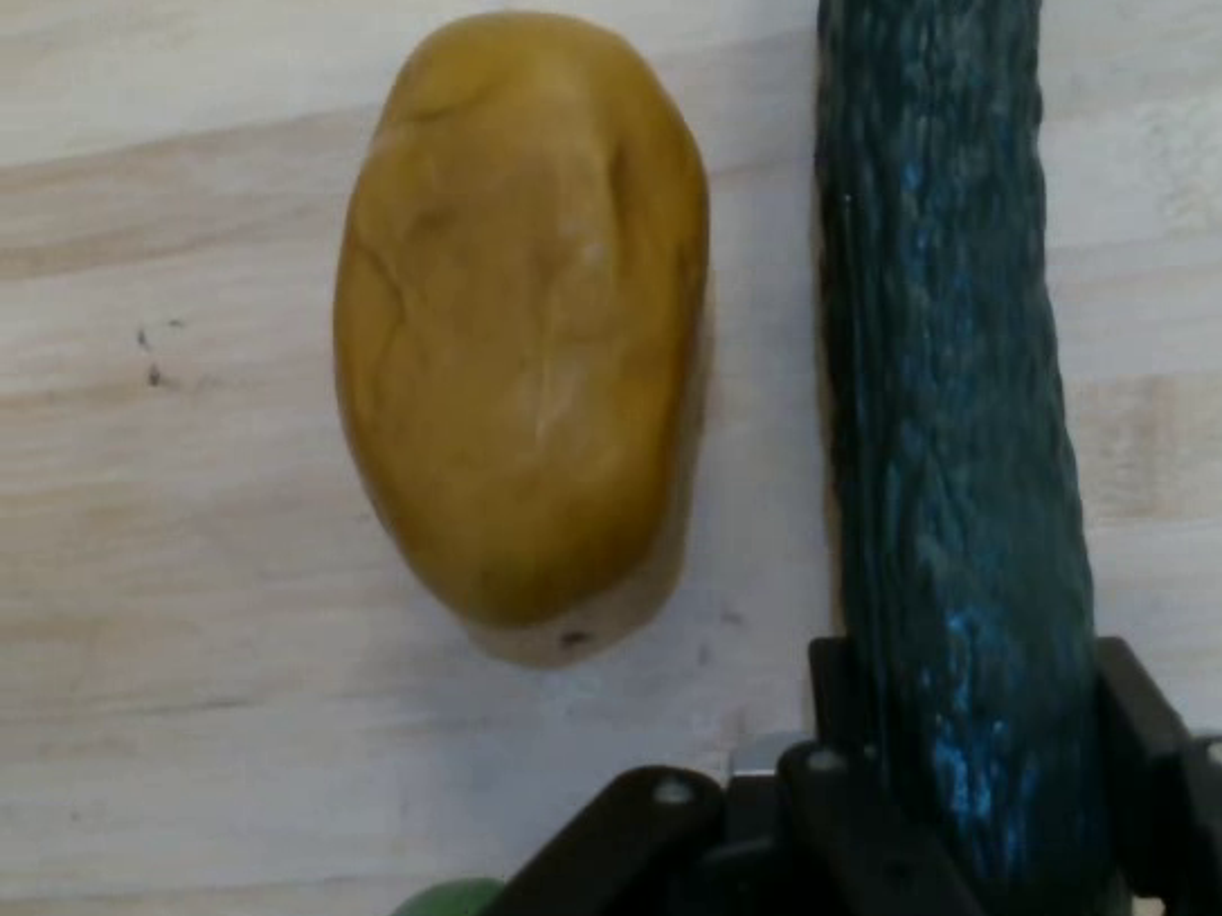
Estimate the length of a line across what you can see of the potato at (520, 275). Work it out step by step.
Physical span ~ 10.7 cm
Edge pixels: (520, 14), (520, 662)
Span in the image = 662 - 14 = 648 px
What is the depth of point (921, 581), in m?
0.155
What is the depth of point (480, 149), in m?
0.190
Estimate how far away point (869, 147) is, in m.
0.170
